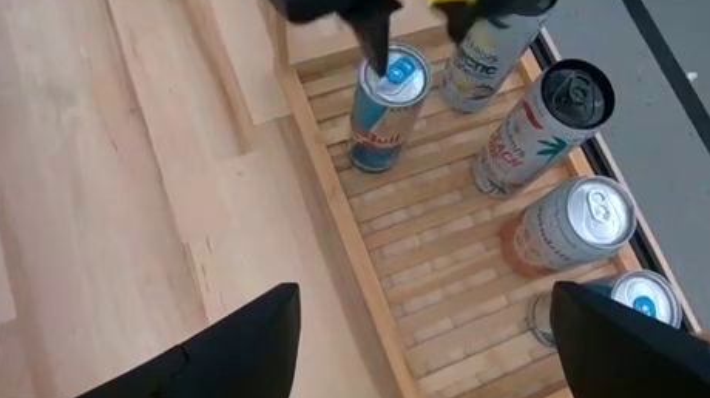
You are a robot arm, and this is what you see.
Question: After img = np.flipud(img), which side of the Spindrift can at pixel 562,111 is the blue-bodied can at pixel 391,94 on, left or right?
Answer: Left

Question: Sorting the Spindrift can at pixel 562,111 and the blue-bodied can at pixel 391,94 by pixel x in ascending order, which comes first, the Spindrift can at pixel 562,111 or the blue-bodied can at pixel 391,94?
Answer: The blue-bodied can

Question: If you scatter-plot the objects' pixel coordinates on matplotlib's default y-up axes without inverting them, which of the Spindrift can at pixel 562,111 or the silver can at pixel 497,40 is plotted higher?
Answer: The Spindrift can

